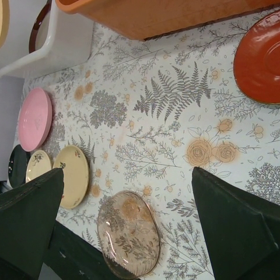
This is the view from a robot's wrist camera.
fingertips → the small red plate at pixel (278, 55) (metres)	0.263
